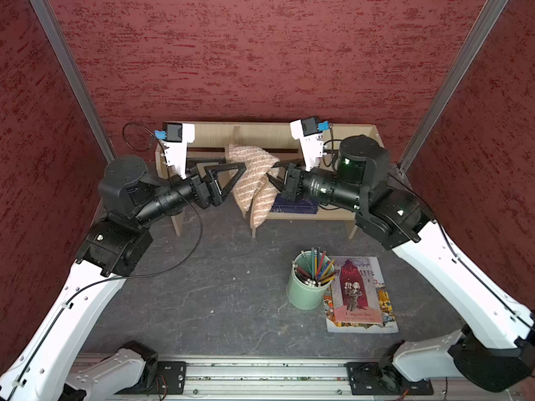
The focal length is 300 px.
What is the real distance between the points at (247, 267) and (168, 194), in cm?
53.0
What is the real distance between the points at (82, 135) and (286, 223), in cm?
77.1
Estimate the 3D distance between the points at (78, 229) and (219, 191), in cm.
74.8
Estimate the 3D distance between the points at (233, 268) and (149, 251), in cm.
28.4
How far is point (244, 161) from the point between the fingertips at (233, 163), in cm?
2.4
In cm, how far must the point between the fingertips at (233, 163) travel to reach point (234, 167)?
4.9
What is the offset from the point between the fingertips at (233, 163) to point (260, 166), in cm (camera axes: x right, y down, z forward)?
5.0, 0.7, -0.8
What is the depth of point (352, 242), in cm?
100.8
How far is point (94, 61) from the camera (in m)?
0.938
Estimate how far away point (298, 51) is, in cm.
90.6
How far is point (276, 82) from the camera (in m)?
0.988
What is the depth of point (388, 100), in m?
1.044
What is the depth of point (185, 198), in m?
0.508
